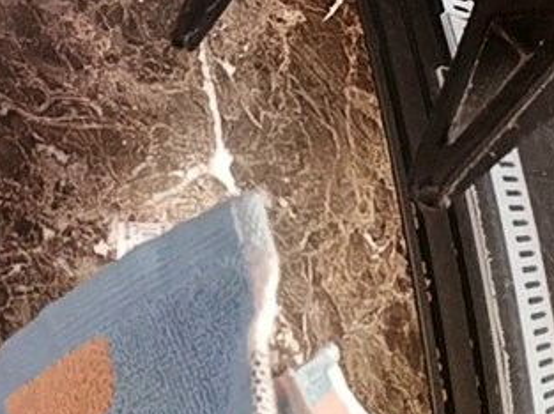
Operator: Work out which of the point at [537, 204] and the point at [16, 16] is closer to the camera.
Robot: the point at [16, 16]
Operator: distance from camera to the point at [471, 204]?
Robot: 38.1 centimetres
Operator: 61 centimetres — is the point at [269, 124] closer than that to the camera? Write 1 for yes and 0 for no.
Robot: 1
Operator: Depth to the point at [402, 177], please.
Robot: 36.1 centimetres
Operator: Is the separation between the point at [377, 75] and the camera under 23 centimetres? Write 1 for yes and 0 for no.
Robot: 0
